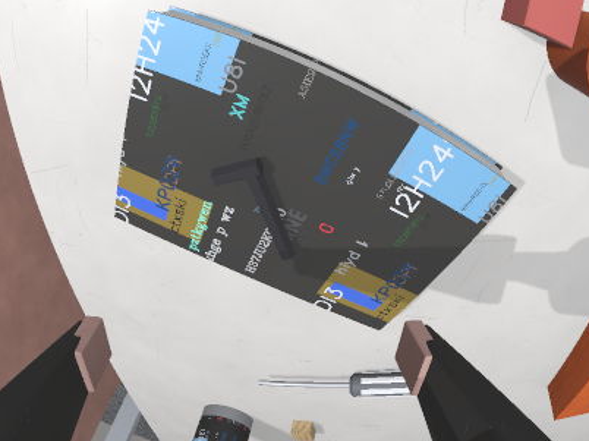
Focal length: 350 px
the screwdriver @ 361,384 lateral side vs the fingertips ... right
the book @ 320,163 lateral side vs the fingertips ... right
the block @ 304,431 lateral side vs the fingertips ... right
